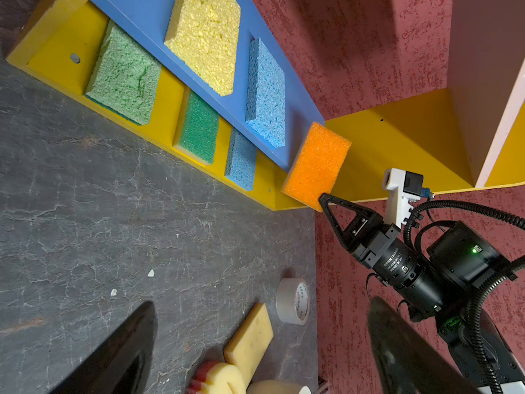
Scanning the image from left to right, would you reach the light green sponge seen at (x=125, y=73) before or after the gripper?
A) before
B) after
A) before
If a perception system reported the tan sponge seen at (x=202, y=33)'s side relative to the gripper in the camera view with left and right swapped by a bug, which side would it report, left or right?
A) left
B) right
B) right
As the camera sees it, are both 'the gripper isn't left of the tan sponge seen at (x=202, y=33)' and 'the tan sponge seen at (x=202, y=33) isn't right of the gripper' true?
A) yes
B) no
A) yes
